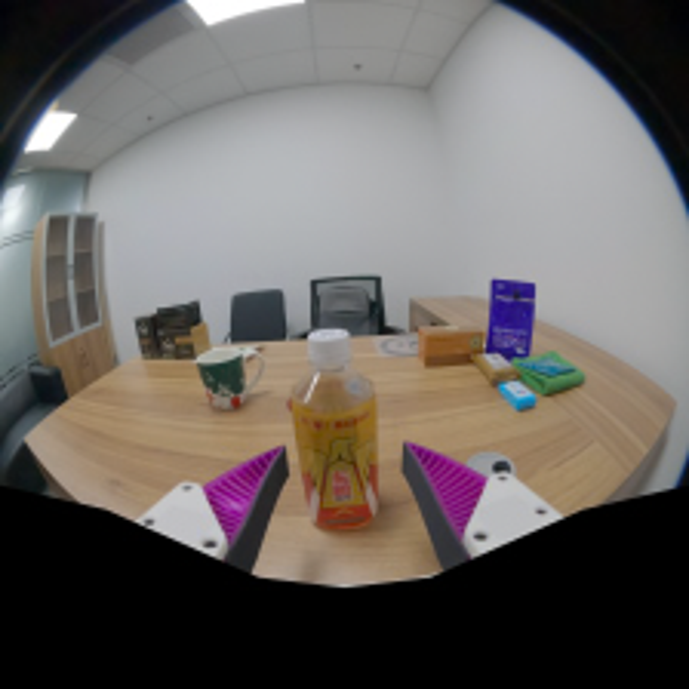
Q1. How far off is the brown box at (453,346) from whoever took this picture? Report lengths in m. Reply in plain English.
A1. The brown box at (453,346) has a depth from the camera of 0.567 metres.

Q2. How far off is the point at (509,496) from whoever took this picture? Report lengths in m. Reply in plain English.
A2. The point at (509,496) has a depth from the camera of 0.071 metres.

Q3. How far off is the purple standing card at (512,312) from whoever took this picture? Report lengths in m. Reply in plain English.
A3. The purple standing card at (512,312) has a depth from the camera of 0.546 metres.

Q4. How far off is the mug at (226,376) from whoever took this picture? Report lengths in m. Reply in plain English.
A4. The mug at (226,376) has a depth from the camera of 0.416 metres.

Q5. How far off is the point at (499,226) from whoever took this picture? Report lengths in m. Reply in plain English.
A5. The point at (499,226) has a depth from the camera of 1.153 metres.

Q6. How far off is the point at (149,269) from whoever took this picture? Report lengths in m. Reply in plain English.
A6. The point at (149,269) has a depth from the camera of 1.761 metres.

